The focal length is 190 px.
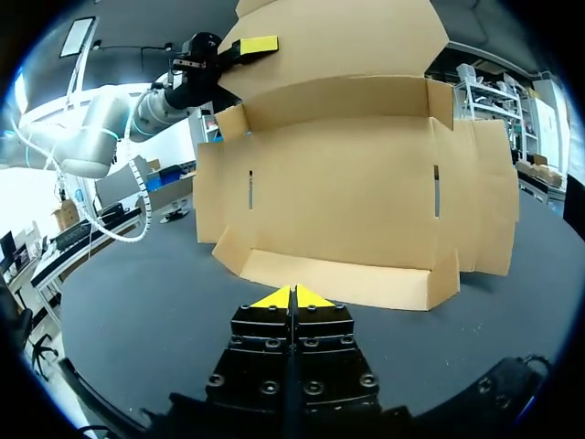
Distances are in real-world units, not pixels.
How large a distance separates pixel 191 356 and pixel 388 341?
142 mm

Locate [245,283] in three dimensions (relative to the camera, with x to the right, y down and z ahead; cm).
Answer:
(-5.0, 6.5, 18.4)

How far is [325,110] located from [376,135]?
0.055m

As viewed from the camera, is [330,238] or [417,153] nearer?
[417,153]

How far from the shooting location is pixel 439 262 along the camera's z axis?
0.128 meters

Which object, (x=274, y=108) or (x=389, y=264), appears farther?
(x=274, y=108)

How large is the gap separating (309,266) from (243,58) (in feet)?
0.824

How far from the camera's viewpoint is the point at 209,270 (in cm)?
21.5

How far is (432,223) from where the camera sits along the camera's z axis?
0.439 ft

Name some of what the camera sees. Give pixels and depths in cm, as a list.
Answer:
- box [338, 192]: 17.3 cm

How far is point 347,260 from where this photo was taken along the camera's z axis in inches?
6.95

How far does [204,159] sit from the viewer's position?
0.227 metres

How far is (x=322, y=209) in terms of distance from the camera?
0.182 metres

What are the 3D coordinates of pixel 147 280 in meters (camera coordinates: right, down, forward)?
(-0.202, 0.083, 0.199)

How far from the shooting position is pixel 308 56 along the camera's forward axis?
0.145m

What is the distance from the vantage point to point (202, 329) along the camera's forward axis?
0.423ft

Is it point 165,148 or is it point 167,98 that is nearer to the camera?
point 167,98

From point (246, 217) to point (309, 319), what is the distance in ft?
0.548
